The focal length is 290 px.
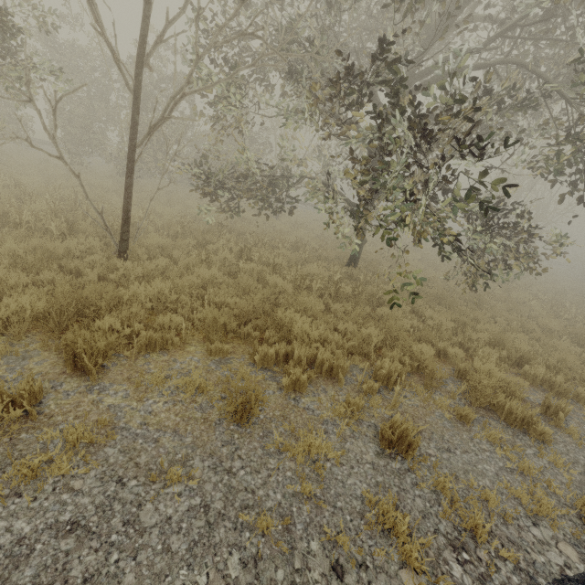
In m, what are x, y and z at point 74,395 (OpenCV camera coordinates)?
(-2.51, 1.18, 3.37)

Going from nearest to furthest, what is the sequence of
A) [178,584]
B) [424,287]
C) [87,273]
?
[178,584] < [87,273] < [424,287]

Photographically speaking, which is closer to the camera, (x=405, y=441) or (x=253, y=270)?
(x=405, y=441)

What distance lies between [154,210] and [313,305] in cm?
852

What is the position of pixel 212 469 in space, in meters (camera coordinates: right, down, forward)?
(-0.81, 1.80, 2.97)

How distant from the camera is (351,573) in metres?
2.43

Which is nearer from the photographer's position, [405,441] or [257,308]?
[405,441]

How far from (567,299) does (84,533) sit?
69.9ft

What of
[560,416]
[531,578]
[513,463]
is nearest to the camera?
[531,578]

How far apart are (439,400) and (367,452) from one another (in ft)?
6.49

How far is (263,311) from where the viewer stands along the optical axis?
248 inches

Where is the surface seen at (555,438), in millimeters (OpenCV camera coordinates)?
(4376, 2428, 4871)

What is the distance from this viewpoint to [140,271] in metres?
5.84

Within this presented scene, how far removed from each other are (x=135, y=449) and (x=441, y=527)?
3.22m

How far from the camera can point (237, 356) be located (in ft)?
16.0

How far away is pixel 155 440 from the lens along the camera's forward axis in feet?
10.2

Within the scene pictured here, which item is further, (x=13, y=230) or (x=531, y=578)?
(x=13, y=230)

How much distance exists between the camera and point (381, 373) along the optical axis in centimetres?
493

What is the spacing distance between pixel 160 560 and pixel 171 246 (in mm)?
7452

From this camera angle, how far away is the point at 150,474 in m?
2.78

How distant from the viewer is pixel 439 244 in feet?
21.1

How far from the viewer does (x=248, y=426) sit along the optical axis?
3.56 metres

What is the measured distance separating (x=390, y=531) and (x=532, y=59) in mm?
10896
